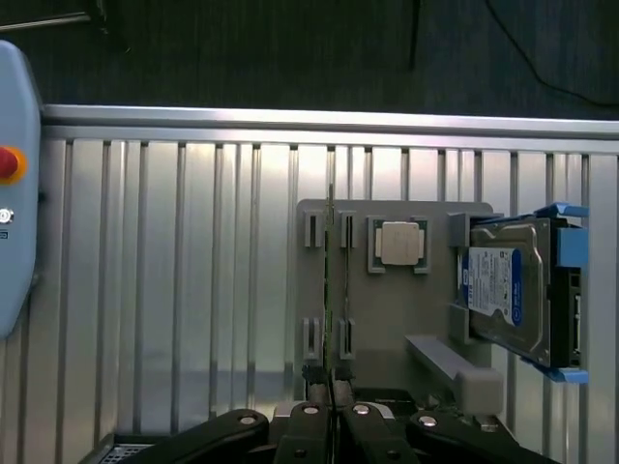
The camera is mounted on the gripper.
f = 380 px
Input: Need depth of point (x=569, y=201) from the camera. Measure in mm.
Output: Looks like 414 millimeters.
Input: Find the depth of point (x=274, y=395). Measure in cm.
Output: Point (x=274, y=395) sits about 40.0 centimeters away.
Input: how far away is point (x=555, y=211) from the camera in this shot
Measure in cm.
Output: It's roughly 25.2 centimeters from the lens.
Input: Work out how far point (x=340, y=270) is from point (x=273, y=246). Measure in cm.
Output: 7.6 centimeters or so.
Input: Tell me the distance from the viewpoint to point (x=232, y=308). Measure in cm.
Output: I'd say 40.1 centimeters.
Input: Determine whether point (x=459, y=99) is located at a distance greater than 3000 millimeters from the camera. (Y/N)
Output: N.
